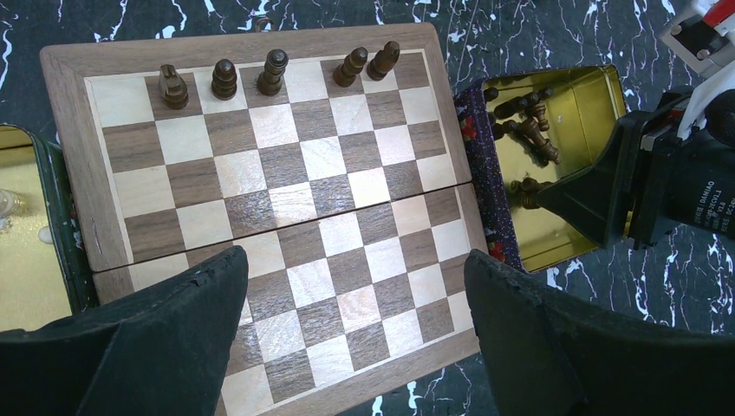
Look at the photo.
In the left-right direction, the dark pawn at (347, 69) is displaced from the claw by 0.7 centimetres left.
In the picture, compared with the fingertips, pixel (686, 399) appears lower.
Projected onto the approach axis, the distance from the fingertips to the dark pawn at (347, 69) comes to 17.1 centimetres.
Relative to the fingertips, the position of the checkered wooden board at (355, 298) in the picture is lower.
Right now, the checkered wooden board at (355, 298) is 14.4 centimetres from the gripper tips.
